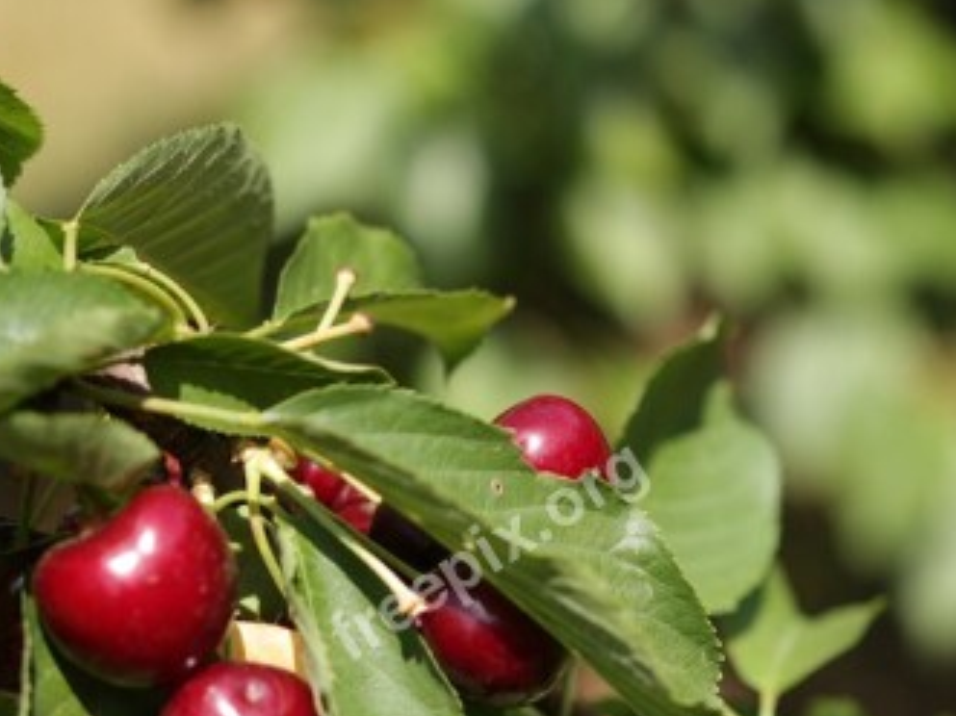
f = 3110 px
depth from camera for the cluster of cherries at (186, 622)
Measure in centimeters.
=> 39.2 cm
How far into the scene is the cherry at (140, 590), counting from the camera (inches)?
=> 15.2 in
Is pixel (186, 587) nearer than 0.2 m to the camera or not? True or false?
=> False
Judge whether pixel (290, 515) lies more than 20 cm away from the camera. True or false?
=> True
